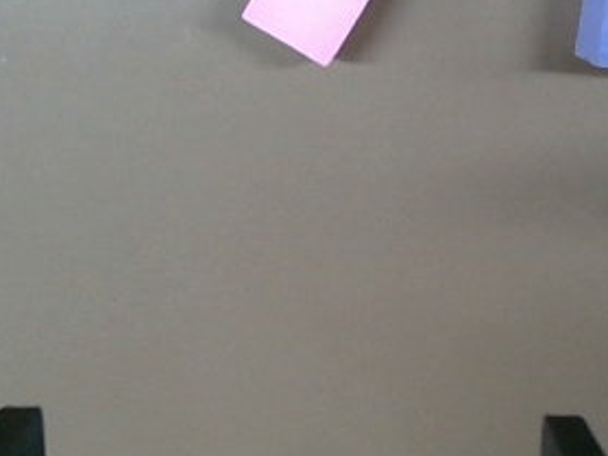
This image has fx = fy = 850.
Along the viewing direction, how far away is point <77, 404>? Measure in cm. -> 69.0 centimetres
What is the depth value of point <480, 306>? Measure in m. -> 0.637 metres
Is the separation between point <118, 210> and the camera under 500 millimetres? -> no
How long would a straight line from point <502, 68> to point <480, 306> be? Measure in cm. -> 17.9 centimetres
